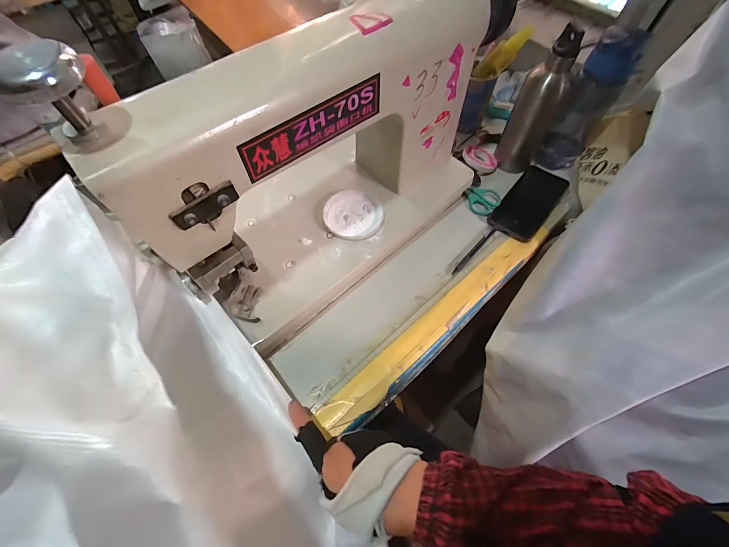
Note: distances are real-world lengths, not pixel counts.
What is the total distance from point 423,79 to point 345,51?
116mm

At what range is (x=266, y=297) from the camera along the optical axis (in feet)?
1.467

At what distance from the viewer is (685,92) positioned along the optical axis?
1.360ft

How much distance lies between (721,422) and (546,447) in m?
0.252

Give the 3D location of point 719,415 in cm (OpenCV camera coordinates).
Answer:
(53.2, 21.3, 49.0)

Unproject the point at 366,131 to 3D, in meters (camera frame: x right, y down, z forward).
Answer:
(0.002, -0.217, 0.500)

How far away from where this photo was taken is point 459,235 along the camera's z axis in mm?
550

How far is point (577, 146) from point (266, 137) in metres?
0.594

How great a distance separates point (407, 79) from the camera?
0.363 meters

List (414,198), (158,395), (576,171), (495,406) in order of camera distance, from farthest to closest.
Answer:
1. (495,406)
2. (576,171)
3. (414,198)
4. (158,395)

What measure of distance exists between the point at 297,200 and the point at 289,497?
0.399 meters

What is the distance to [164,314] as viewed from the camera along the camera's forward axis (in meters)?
0.425

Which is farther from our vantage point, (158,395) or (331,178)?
(331,178)

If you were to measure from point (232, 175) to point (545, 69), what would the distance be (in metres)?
0.477

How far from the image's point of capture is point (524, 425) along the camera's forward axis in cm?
64.7

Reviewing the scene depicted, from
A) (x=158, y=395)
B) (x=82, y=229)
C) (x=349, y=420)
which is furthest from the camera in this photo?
(x=349, y=420)

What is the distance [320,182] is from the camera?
0.545m

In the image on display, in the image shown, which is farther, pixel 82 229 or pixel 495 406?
pixel 495 406

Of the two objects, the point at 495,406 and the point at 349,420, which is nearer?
the point at 349,420

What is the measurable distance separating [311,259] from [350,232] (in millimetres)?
71

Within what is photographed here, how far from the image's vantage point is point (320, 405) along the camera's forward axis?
43.0 cm

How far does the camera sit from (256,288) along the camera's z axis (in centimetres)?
45.2

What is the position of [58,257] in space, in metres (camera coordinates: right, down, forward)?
(-0.275, -0.015, 0.293)
